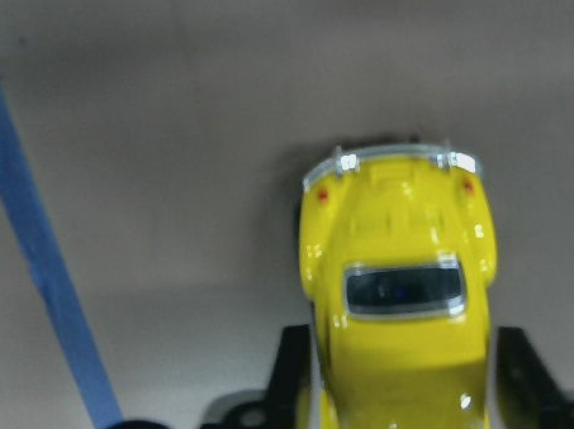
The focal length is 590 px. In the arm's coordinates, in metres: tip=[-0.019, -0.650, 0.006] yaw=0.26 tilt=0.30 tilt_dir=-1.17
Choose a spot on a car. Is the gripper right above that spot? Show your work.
Car: pixel (395, 222)
Spot straight below the gripper: (394, 319)
Offset right in the image ≈ -0.003 m
Offset up in the image ≈ 0.048 m
Image right, in the arm's axes = (cos(yaw), sin(yaw)) = (cos(0.26), sin(0.26)) = (0.966, 0.257)
Image up, in the arm's axes = (-sin(yaw), cos(yaw)) = (-0.257, 0.966)
Move = offset right × image right + offset up × image up = -0.003 × (0.966, 0.257) + 0.048 × (-0.257, 0.966) = (-0.015, 0.046) m
New position = tip + move = (-0.019, -0.650) + (-0.015, 0.046) = (-0.034, -0.604) m
Length of the move = √((-0.015)² + 0.046²) = 0.048 m
Lined up (within 0.02 m)? 0.048 ≥ 0.02, so no
